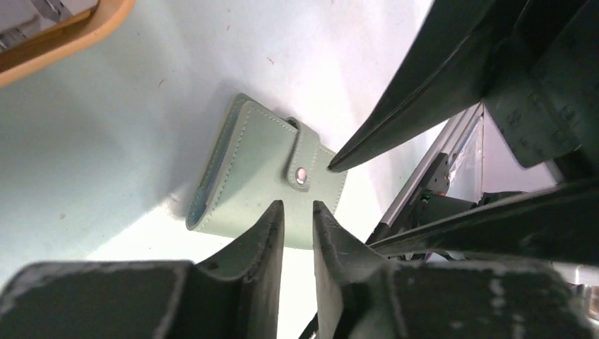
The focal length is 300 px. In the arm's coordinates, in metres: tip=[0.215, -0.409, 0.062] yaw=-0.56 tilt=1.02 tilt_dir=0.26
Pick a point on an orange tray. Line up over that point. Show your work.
Orange tray: pixel (61, 42)
Where the gripper would land: (255, 194)
Error right in the image ≈ -0.082 m
Error up in the image ≈ 0.067 m
Image right, in the arm's axes = (cos(yaw), sin(yaw)) = (cos(-0.56), sin(-0.56)) = (0.847, -0.531)
Image up, in the arm's axes = (-sin(yaw), cos(yaw)) = (0.531, 0.847)
Move = error right × image right + error up × image up = -0.082 × (0.847, -0.531) + 0.067 × (0.531, 0.847) = (-0.034, 0.100) m
New position = tip + move = (0.215, -0.409) + (-0.034, 0.100) = (0.181, -0.309) m
Length of the move = √((-0.034)² + 0.100²) = 0.106 m
Already lined up (within 0.02 m)? 0.106 ≥ 0.02, so no
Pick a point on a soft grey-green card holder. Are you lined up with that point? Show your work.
Soft grey-green card holder: pixel (271, 158)
Where the gripper would land: (255, 194)
Error right in the image ≈ 0.012 m
Error up in the image ≈ 0.019 m
Image right, in the arm's axes = (cos(yaw), sin(yaw)) = (cos(-0.56), sin(-0.56)) = (0.847, -0.531)
Image up, in the arm's axes = (-sin(yaw), cos(yaw)) = (0.531, 0.847)
Move = error right × image right + error up × image up = 0.012 × (0.847, -0.531) + 0.019 × (0.531, 0.847) = (0.020, 0.010) m
New position = tip + move = (0.215, -0.409) + (0.020, 0.010) = (0.235, -0.399) m
Length of the move = √(0.020² + 0.010²) = 0.022 m
Lined up (within 0.02 m)? 0.022 ≥ 0.02, so no
